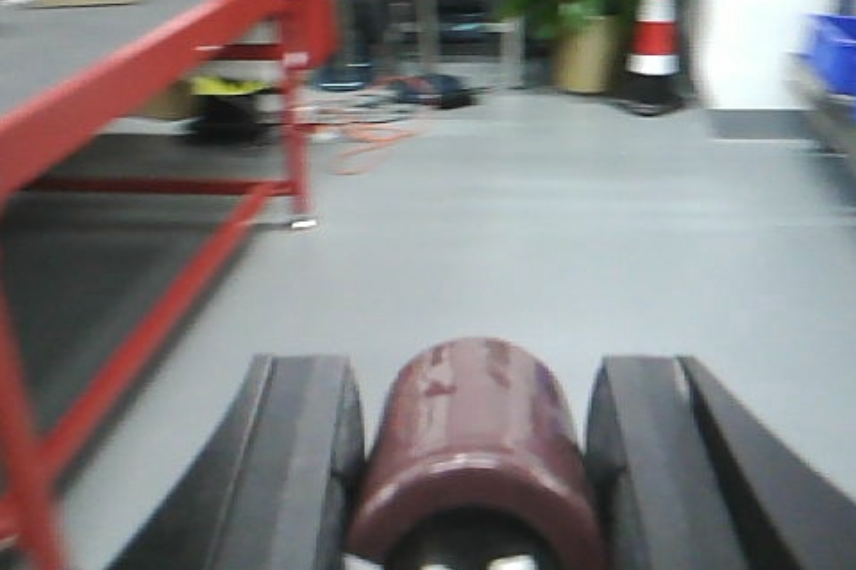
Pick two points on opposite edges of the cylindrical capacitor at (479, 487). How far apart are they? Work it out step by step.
Actual size: about 2.2 cm
Edges: (360, 487), (590, 487)
Size in the image = 590 - 360 = 230 px
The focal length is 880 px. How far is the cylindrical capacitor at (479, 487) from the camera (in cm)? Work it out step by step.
Distance = focal length * actual size / size in the image = 880 * 2.2 / 230 = 8.4 cm
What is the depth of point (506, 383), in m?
0.103
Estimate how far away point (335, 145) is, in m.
3.085
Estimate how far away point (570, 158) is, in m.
2.897
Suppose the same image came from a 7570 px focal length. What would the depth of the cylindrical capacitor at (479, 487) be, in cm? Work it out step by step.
Distance = focal length * actual size / size in the image = 7570 * 2.2 / 230 = 72.4 cm
